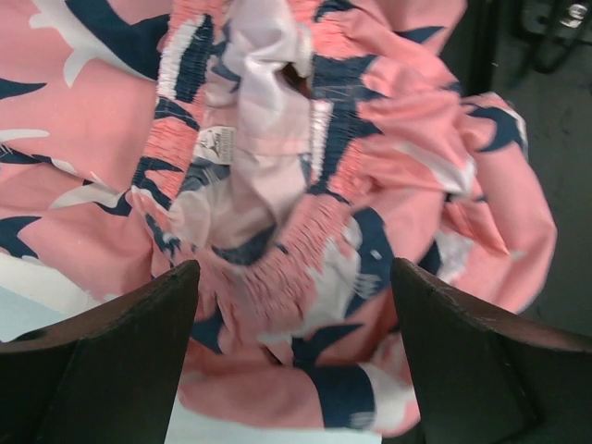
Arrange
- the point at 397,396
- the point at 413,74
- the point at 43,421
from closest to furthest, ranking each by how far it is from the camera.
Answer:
1. the point at 43,421
2. the point at 397,396
3. the point at 413,74

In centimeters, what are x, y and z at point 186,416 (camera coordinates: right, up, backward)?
(-8.2, -14.0, -26.1)

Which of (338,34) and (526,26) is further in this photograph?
(526,26)

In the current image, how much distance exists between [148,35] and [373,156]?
0.528 feet

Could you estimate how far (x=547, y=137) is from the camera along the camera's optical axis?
0.265 meters

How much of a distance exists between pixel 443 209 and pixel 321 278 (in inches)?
4.00

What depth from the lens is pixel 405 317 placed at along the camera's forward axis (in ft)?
0.427

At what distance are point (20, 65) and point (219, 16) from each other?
12.7 centimetres

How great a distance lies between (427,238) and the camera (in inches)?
7.45

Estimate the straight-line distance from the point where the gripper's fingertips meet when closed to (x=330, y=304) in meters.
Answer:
0.042

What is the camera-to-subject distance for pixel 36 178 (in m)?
0.208

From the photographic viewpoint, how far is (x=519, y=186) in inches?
8.68

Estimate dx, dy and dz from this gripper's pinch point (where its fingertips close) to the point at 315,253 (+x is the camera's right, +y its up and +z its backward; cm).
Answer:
(1.0, 0.3, -3.0)

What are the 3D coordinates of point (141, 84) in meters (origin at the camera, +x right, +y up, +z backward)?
(-0.096, 0.085, -0.219)

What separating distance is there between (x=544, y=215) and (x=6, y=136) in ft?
1.076

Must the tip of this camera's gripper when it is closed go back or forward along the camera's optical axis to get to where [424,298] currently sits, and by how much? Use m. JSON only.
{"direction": "back", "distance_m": 0.038}

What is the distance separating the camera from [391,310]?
19.3 cm

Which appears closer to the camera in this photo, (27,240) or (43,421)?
(43,421)

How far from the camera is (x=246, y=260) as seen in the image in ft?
0.623

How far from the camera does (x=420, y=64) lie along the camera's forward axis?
0.205 metres

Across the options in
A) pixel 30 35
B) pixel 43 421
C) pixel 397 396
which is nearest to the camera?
pixel 43 421

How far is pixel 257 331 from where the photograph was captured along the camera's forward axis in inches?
7.17

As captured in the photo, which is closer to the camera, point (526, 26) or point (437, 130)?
point (437, 130)

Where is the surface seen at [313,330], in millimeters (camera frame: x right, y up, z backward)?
(7, -54, -185)

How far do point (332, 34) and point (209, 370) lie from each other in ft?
0.626

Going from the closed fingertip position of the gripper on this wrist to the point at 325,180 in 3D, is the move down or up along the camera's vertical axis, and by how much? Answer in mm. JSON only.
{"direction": "up", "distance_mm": 41}

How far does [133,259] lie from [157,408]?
0.104 metres
